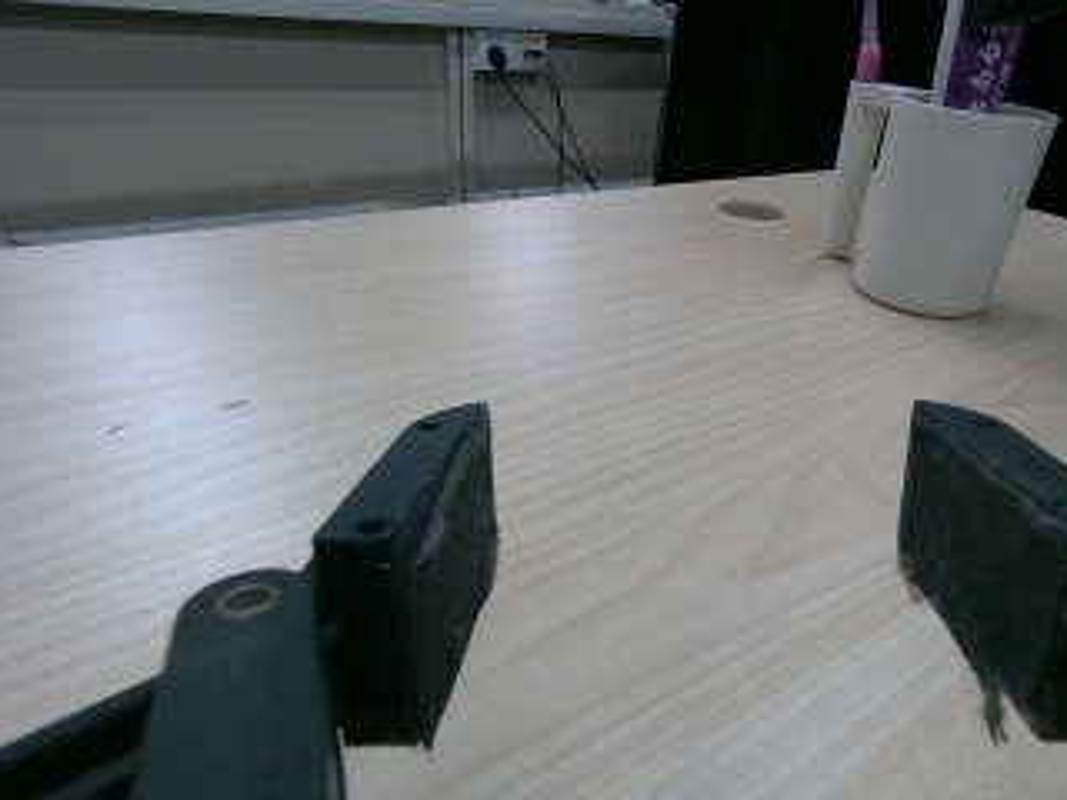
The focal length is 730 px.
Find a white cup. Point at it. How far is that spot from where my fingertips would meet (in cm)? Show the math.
Where the fingertips would meet: pixel (705, 448), depth ≈ 11.4 cm
White cup: pixel (931, 208), depth ≈ 33.5 cm
Forward = object depth − fingertip depth = 33.5 − 11.4 = 22.1 cm
Right of the fingertips ≈ 12.4 cm
Down from the fingertips ≈ -9.7 cm
Straight-line distance = √(forward² + right² + down²) = √(22.1² + 12.4² + (-9.7)²) = 27.1 cm
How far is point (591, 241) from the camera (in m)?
0.422
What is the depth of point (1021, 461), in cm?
8.3
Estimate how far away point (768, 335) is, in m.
0.328
